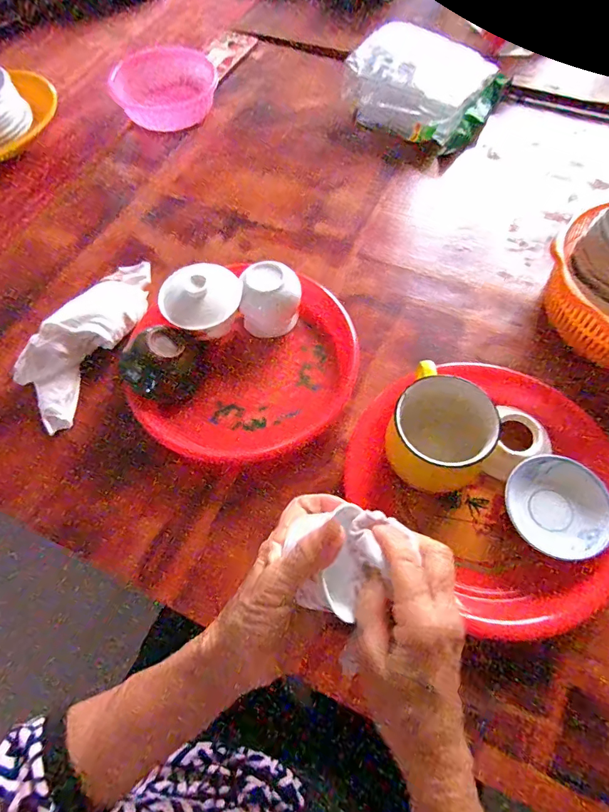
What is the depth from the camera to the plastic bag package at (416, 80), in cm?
69.3
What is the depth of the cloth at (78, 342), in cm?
50.7
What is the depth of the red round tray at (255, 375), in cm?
49.9
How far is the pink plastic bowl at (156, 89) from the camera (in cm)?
73.4
